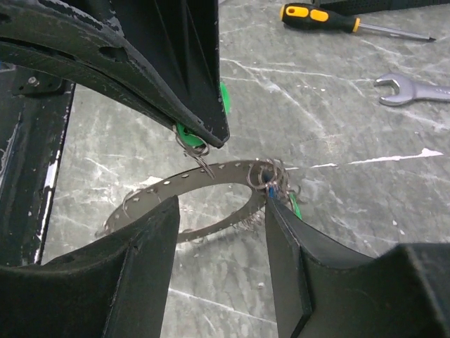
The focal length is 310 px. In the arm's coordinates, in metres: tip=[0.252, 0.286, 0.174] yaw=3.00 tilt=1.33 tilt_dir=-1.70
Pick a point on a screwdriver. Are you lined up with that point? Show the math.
Screwdriver: at (304, 17)
Going straight down, the gripper lands at: (240, 261)
Error right in the picture ~ 0.087 m
Error up in the picture ~ 0.301 m
Picture right, in the arm's axes = (cos(yaw), sin(yaw)) = (cos(3.00), sin(3.00)) = (-0.990, 0.141)
Picture up, in the arm's axes = (-sin(yaw), cos(yaw)) = (-0.141, -0.990)
Move = error right * picture right + error up * picture up = 0.087 * (-0.990, 0.141) + 0.301 * (-0.141, -0.990) = (-0.129, -0.286) m
New position = tip + move = (0.252, 0.286) + (-0.129, -0.286) = (0.123, 0.000) m
Distance to move = sqrt((-0.129)**2 + (-0.286)**2) = 0.314 m
Lined up (within 0.02 m)? 0.314 >= 0.02, so no
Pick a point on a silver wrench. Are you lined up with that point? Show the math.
Silver wrench: at (411, 91)
Going straight down, the gripper lands at: (240, 261)
Error right in the picture ~ 0.201 m
Error up in the picture ~ 0.186 m
Picture right, in the arm's axes = (cos(yaw), sin(yaw)) = (cos(3.00), sin(3.00)) = (-0.990, 0.141)
Picture up, in the arm's axes = (-sin(yaw), cos(yaw)) = (-0.141, -0.990)
Move = error right * picture right + error up * picture up = 0.201 * (-0.990, 0.141) + 0.186 * (-0.141, -0.990) = (-0.225, -0.156) m
New position = tip + move = (0.252, 0.286) + (-0.225, -0.156) = (0.027, 0.130) m
Distance to move = sqrt((-0.225)**2 + (-0.156)**2) = 0.274 m
Lined up (within 0.02 m)? 0.274 >= 0.02, so no
